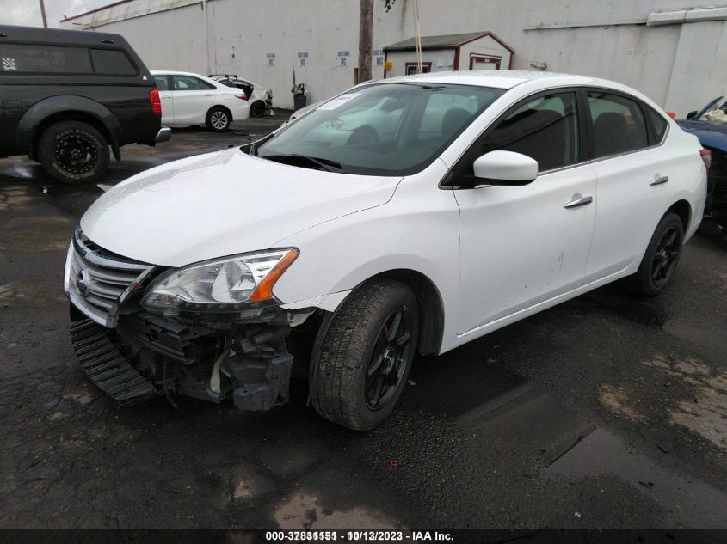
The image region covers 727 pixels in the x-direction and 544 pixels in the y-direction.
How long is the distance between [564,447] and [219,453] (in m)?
1.60

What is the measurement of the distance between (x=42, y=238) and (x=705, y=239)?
736 centimetres

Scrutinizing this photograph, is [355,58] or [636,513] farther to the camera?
[355,58]

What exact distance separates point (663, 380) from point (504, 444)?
1.32 meters

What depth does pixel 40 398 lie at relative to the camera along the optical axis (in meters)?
2.67

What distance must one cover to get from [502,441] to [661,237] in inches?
95.7

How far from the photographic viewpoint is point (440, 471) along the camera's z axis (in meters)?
2.33

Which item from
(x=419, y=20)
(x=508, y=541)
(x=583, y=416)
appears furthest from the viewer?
(x=419, y=20)

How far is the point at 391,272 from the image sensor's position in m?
2.39

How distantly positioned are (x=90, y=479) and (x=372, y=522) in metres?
1.15

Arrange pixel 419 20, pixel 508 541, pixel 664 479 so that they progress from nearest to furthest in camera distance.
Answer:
pixel 508 541
pixel 664 479
pixel 419 20

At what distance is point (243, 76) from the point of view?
2702 centimetres

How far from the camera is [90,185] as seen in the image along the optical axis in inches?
294

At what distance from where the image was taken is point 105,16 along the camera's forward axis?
135ft

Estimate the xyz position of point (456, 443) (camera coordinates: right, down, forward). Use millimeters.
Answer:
(437, 806, 2523)

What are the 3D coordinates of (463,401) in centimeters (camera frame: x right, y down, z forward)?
(53, 69, 285)

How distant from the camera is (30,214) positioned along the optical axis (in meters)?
6.07

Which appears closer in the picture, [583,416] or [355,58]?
[583,416]

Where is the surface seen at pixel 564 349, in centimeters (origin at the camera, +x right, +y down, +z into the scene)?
(132, 51, 351)

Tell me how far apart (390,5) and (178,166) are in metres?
17.7

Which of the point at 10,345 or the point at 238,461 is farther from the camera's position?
the point at 10,345

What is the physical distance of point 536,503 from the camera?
219 centimetres

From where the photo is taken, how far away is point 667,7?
1180 cm
